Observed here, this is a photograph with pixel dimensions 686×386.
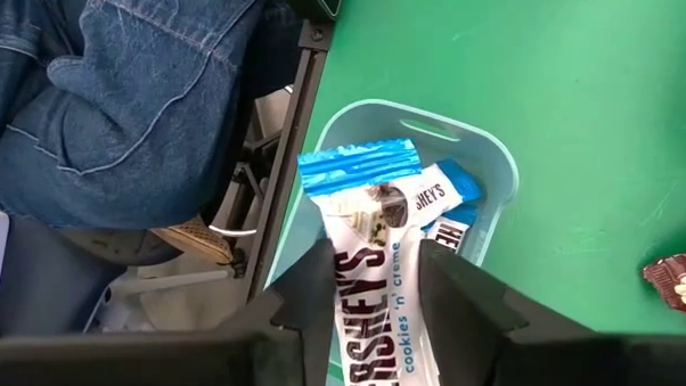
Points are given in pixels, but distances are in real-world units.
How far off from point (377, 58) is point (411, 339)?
211 mm

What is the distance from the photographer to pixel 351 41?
0.266 m

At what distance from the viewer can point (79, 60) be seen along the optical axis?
301 mm

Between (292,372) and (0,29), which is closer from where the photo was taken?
(292,372)

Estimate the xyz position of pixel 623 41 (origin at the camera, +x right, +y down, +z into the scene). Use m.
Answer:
(0.168, -0.090, 0.220)

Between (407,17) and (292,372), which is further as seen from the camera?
(407,17)

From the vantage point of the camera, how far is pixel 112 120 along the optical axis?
0.955 feet

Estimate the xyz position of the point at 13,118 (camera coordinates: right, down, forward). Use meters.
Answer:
(-0.401, -0.090, 0.440)

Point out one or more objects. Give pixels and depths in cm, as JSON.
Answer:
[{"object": "flat candy bar", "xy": [373, 288], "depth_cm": 9.7}, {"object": "pale teal plastic tray", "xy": [496, 174], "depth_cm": 19.9}]

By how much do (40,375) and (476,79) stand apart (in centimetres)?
25.5

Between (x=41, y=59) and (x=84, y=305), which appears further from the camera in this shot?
(x=84, y=305)

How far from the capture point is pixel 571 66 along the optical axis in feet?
0.745

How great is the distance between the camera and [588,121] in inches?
8.74

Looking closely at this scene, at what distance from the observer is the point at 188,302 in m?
1.065

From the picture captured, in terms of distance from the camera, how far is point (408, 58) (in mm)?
255

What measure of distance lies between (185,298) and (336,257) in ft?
3.657

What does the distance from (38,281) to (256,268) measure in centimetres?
73.1

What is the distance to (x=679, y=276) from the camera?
0.192m
